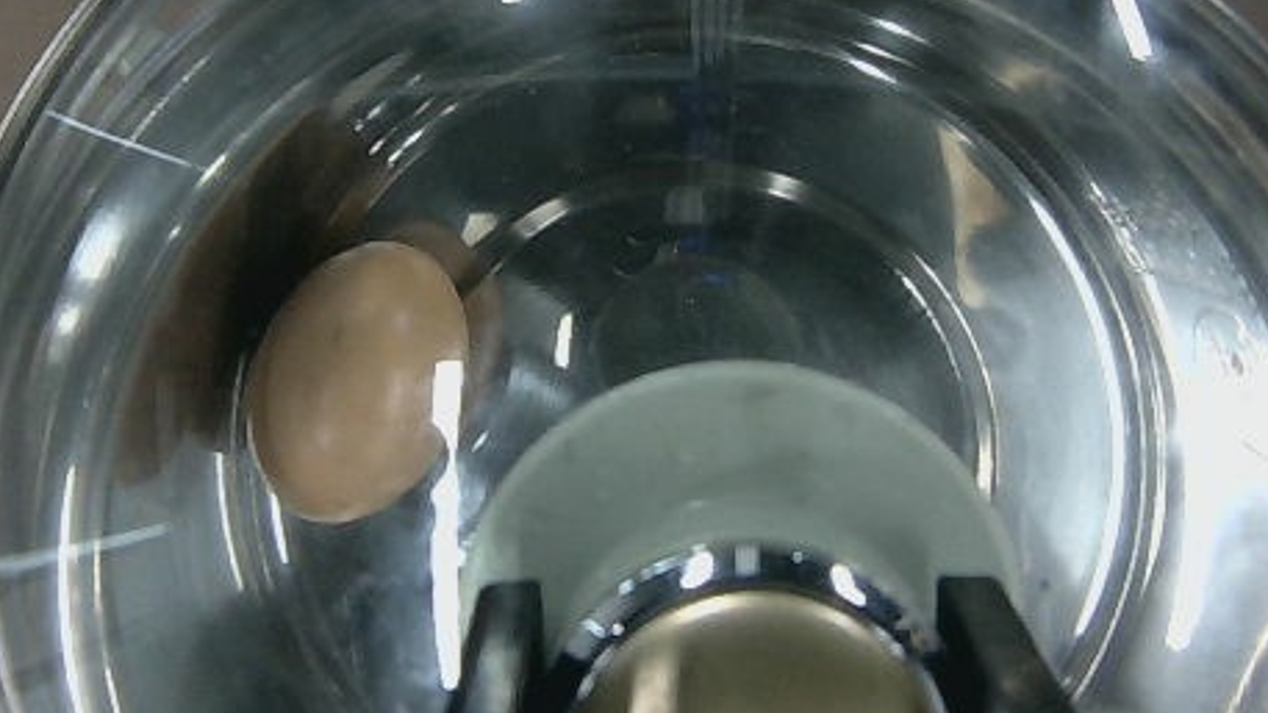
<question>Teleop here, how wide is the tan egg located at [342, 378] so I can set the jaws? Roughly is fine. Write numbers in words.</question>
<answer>Four centimetres</answer>
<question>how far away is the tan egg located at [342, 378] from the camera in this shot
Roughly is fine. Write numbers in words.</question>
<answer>Twenty-five centimetres</answer>
